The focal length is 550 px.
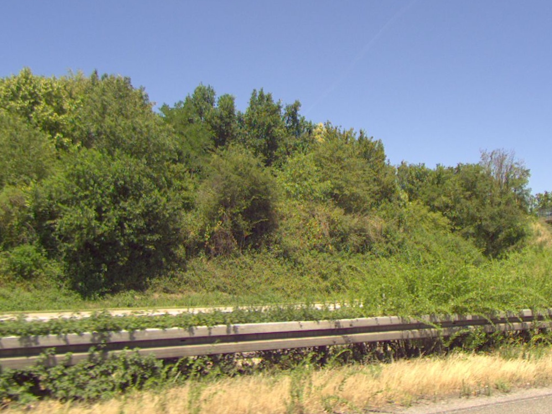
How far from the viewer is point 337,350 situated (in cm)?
670

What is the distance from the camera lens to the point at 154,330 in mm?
5579

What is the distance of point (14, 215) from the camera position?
83.7 ft

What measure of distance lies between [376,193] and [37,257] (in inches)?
929

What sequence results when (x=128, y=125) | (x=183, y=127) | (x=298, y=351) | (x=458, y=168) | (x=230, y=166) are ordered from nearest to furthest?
(x=298, y=351)
(x=128, y=125)
(x=230, y=166)
(x=183, y=127)
(x=458, y=168)

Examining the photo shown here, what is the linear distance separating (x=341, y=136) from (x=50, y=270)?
29.0 m

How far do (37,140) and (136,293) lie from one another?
8942mm

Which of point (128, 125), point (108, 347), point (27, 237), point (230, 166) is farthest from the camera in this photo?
point (230, 166)

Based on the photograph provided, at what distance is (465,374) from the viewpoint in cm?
630

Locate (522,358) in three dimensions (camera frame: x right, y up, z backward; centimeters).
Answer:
(323, -191, -690)

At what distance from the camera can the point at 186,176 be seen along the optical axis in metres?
31.8

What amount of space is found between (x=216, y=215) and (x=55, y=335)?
25.4 metres

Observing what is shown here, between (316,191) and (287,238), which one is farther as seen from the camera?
(316,191)

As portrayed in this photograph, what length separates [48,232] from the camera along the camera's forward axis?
26086 millimetres

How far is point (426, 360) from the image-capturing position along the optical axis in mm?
6597

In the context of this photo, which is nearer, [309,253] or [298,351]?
[298,351]

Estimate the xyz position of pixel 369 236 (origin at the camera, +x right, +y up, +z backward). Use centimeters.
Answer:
(627, -189, -3619)

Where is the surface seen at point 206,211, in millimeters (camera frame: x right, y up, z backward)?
(-3823, -271, -30361)

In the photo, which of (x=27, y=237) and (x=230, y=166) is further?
(x=230, y=166)

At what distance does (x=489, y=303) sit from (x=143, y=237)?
21.6 metres

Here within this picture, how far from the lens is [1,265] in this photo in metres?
24.6

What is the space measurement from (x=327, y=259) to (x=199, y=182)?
29.3ft

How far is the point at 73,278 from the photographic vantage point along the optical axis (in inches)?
1002
